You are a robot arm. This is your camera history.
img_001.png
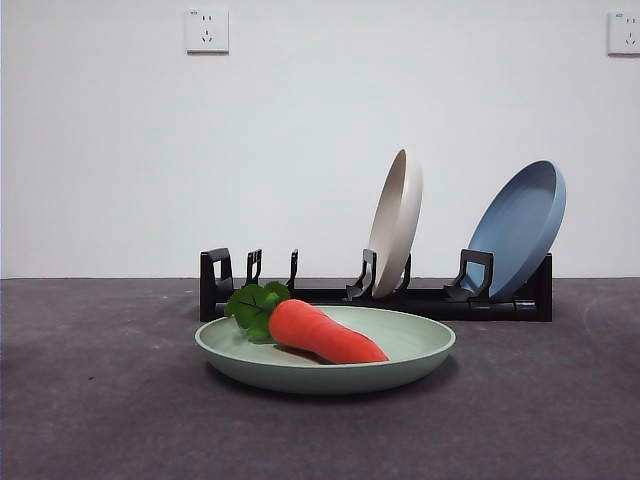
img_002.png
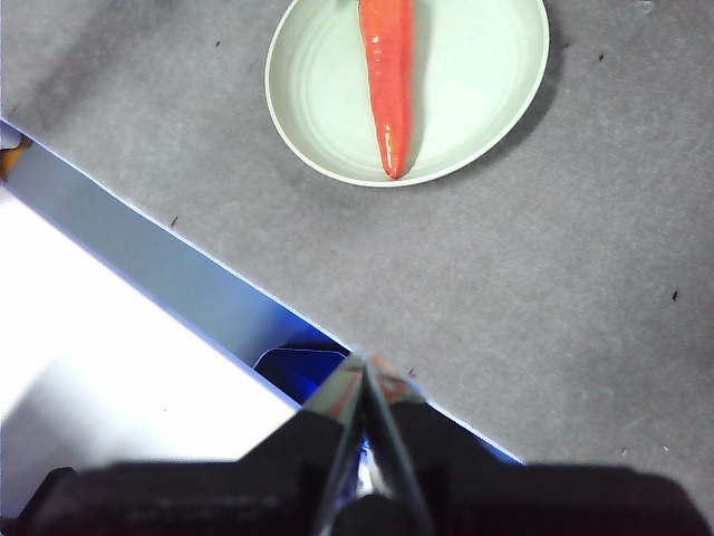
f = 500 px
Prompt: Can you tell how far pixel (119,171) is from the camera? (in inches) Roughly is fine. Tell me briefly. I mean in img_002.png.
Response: 16 in, roughly.

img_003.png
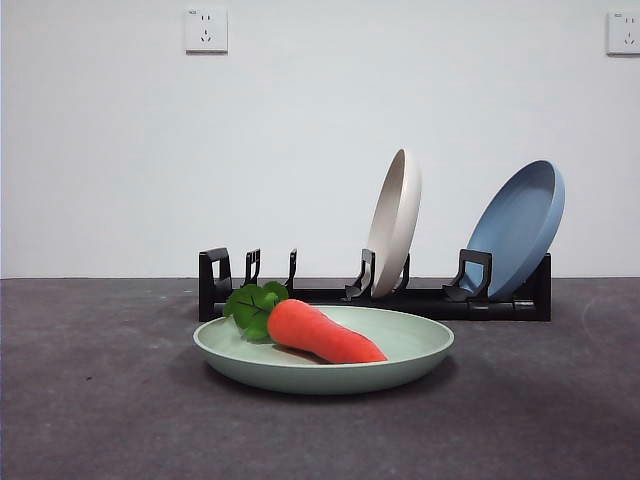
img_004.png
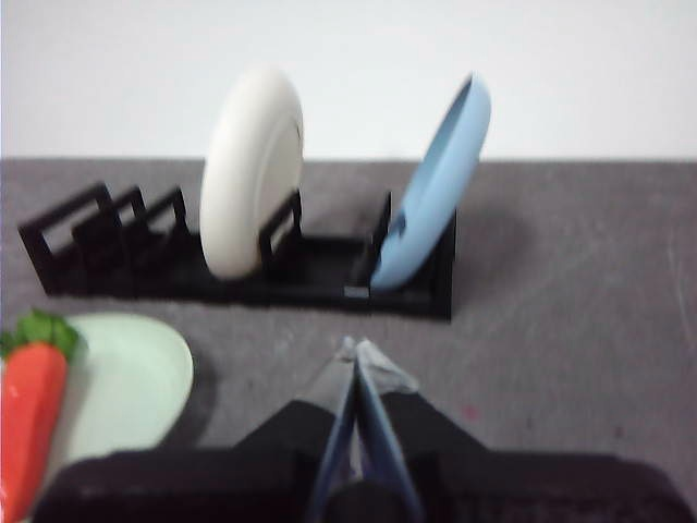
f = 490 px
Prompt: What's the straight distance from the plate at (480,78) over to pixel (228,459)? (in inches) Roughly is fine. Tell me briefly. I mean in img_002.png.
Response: Best guess: 12 in.

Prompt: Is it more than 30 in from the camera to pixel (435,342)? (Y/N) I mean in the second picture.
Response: N

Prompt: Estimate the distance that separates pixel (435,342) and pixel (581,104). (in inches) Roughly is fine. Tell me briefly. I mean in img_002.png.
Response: About 7 in apart.

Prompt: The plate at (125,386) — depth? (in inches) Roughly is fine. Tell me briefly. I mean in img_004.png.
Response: Roughly 15 in.

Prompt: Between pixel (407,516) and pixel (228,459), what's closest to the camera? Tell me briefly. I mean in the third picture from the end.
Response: pixel (407,516)

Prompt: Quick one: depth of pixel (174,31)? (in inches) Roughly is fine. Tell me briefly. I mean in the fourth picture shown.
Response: Roughly 30 in.

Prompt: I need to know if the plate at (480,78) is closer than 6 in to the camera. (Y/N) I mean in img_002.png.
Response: N

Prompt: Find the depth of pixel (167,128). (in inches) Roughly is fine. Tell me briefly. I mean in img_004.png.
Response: It's 34 in away.

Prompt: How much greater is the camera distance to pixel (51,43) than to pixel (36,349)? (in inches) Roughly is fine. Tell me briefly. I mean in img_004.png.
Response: Depth difference is 18 in.

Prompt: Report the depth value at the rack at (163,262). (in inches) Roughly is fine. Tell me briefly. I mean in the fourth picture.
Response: Roughly 21 in.

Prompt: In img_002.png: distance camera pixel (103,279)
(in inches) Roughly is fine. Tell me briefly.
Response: 16 in, roughly.

